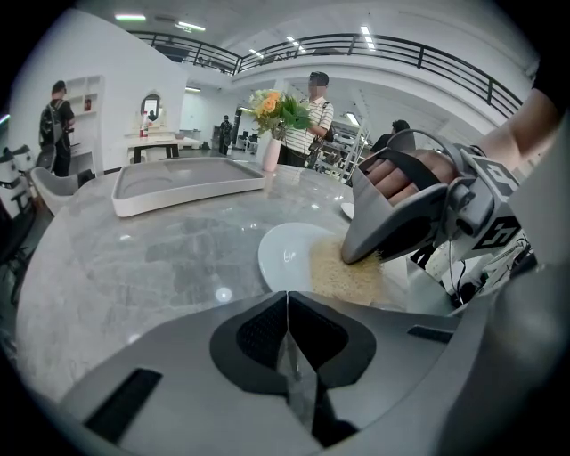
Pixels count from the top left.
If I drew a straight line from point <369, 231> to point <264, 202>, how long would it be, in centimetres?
Roughly 21.1 centimetres
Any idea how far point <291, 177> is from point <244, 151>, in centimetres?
Roughly 440.3 centimetres
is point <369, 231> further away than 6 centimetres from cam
Yes
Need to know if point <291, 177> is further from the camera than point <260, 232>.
Yes
